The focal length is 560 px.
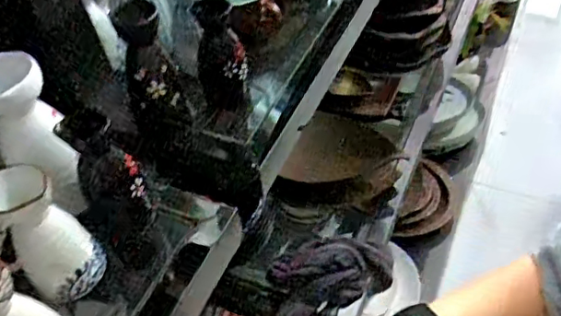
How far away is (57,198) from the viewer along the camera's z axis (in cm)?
53.5

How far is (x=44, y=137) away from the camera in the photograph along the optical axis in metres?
0.512

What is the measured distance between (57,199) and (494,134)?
5.300 feet

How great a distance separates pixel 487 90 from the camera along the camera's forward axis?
2.092 meters

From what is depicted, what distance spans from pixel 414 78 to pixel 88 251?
0.795 metres

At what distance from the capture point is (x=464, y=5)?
1.823m

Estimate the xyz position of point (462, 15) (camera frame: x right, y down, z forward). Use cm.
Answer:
(61.0, -47.7, 184.5)

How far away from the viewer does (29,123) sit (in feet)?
1.659

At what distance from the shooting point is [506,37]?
204.4 cm

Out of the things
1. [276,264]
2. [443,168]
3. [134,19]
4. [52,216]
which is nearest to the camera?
[52,216]

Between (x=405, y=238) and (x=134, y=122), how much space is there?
970mm

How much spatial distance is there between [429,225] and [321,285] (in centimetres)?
68.5

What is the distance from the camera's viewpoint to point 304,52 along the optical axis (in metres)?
0.919

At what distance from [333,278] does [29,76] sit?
1.783ft

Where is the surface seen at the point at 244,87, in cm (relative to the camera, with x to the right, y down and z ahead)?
(-4.2, -8.4, 66.5)

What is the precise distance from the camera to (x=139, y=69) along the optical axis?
0.620 meters

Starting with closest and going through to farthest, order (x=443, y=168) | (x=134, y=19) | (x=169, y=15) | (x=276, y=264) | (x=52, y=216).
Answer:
(x=52, y=216) → (x=134, y=19) → (x=169, y=15) → (x=276, y=264) → (x=443, y=168)

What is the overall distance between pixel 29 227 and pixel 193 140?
0.252 meters

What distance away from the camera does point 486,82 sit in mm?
2088

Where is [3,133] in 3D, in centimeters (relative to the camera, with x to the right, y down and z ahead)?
(-24.2, -2.2, 50.7)

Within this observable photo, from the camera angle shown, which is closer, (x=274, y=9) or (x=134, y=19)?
(x=134, y=19)

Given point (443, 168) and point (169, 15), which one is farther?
point (443, 168)

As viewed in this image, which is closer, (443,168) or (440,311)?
(440,311)
